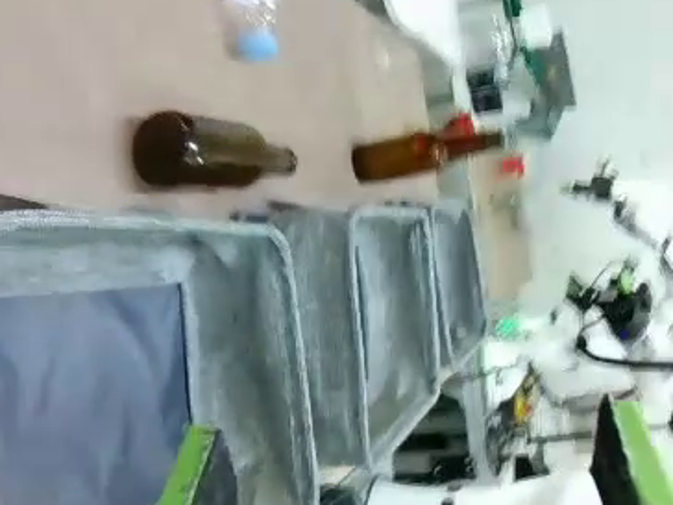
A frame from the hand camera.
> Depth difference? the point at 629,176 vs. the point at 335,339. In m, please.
2.73 m
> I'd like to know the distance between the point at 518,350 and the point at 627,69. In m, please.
1.93 m
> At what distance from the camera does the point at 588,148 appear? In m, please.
3.34 m
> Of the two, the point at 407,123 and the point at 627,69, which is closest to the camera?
the point at 407,123
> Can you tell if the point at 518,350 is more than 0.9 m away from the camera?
yep
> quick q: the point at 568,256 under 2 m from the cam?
nope
